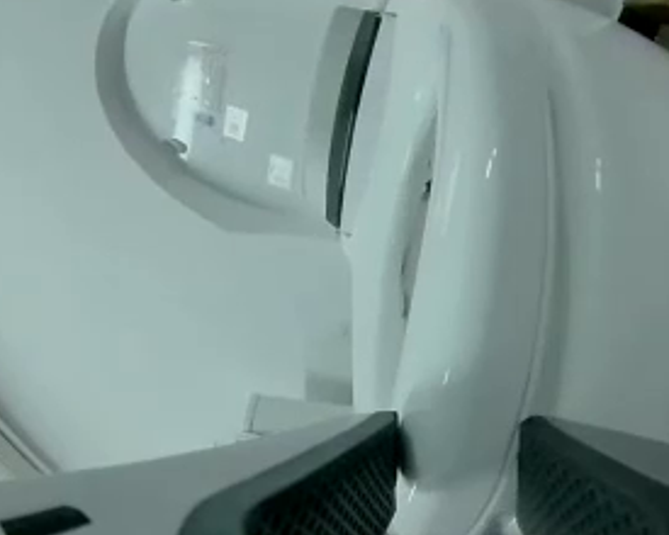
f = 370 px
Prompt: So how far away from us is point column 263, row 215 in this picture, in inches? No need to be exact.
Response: Approx. 26in.

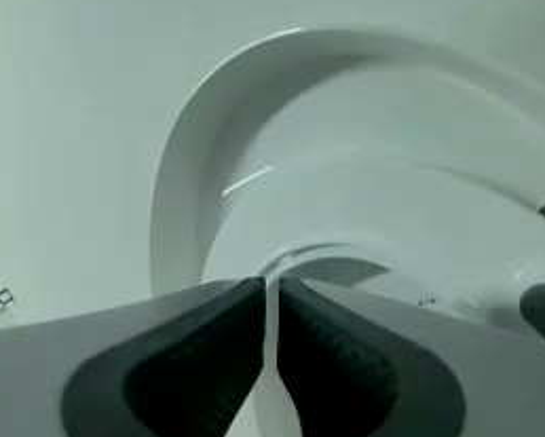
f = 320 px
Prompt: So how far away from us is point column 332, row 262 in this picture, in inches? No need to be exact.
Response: Approx. 9in.

